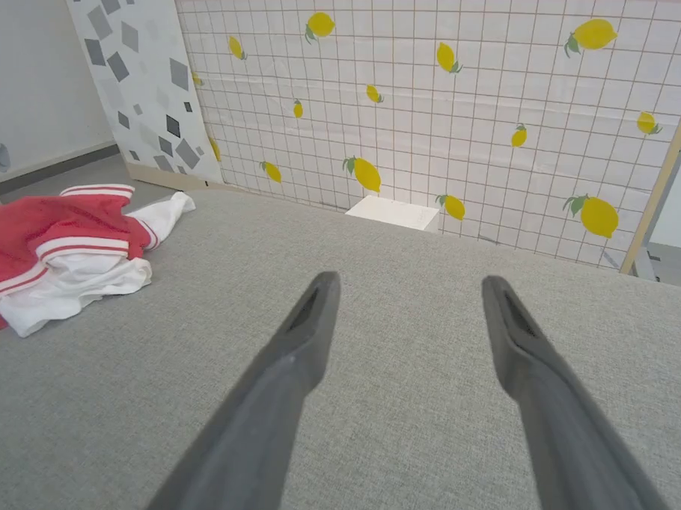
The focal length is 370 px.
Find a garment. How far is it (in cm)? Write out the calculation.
Position in the image: (45, 256)
Endpoints: (41, 196), (85, 306)
Size in pixels = sqrt((85 - 41)^2 + (306 - 196)^2) = 118 px
True size: about 10.6 cm
Depth = focal length * true size / size in pixels = 370 * 10.6 / 118 = 33.2 cm
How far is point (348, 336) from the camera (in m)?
0.288
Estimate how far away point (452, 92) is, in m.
0.820
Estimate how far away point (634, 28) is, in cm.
63.4
